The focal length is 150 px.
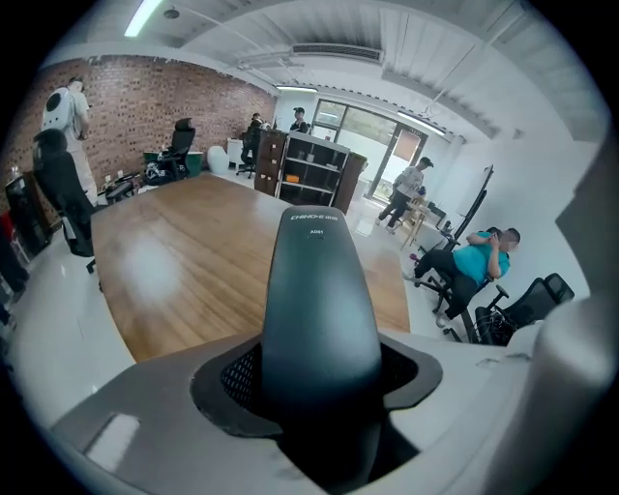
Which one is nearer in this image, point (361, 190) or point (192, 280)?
point (192, 280)

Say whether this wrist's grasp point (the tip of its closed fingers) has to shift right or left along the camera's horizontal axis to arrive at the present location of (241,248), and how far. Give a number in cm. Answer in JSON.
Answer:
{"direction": "left", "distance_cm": 15.6}

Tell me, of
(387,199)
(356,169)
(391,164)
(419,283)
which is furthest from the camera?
(387,199)

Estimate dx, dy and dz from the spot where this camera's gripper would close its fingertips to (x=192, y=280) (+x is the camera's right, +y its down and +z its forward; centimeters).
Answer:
(-20.3, 0.0, 8.5)

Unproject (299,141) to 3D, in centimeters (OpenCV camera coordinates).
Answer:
(-15.2, -121.3, 143.0)

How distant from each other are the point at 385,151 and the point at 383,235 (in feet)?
8.98

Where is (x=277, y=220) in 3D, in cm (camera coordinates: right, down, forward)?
(-10.3, -7.9, 40.8)

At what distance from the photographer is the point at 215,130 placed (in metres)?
2.38

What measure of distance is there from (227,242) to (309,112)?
4.95 metres

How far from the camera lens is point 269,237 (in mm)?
340

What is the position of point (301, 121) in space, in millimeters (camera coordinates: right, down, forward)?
(-214, -2361, 2189)

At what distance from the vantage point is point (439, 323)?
1.04 metres

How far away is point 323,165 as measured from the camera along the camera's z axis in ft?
5.23

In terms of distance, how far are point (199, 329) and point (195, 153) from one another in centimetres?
327.6

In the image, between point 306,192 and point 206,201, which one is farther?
point 306,192

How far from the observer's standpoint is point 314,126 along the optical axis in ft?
11.65

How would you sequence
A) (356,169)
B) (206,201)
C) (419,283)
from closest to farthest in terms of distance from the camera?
1. (206,201)
2. (419,283)
3. (356,169)

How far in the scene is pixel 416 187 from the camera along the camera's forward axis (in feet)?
6.43

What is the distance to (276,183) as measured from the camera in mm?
1554

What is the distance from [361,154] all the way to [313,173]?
104.58 inches

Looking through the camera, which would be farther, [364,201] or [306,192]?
[364,201]

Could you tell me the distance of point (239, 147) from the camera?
2829mm

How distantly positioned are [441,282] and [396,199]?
1.49 m

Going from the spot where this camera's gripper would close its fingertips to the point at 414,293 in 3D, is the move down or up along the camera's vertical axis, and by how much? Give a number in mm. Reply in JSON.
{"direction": "down", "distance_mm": 429}

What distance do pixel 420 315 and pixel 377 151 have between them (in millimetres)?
4065

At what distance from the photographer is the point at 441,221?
2616mm

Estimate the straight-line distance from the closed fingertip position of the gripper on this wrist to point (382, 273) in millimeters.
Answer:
291
